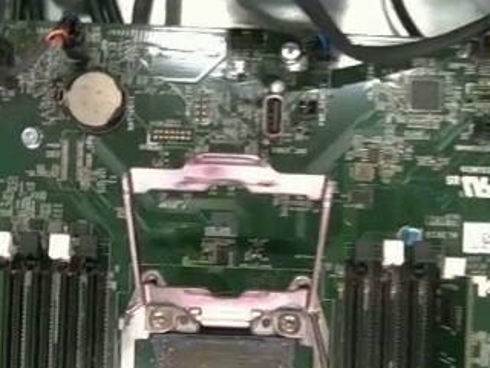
[request] Poking the dark square metal-framed socket so it drifts toward the round coin battery seen at 92,97: left or right side, as the camera sees it?
[reply] Right.
[request] If I pad the canvas so the green motherboard seen at 487,216 ends up centred, which side needs the extra padding, left or right?
[reply] Right.
[request] If this image loads line by line from the bottom up, which of the round coin battery seen at 92,97 or the dark square metal-framed socket appears on screen first?
[reply] The dark square metal-framed socket.
[request] Which side of the round coin battery seen at 92,97 is the midpoint between the dark square metal-framed socket and the round coin battery seen at 92,97, right or left?
[reply] Right.
[request] After a top-bottom mirror of this image, would the part of the green motherboard seen at 487,216 sit in the left or right half?
[reply] Right.
[request] With y growing downward, would a filter keeping objects whose y is smaller than the y of the dark square metal-framed socket keep the round coin battery seen at 92,97?
[reply] Yes.
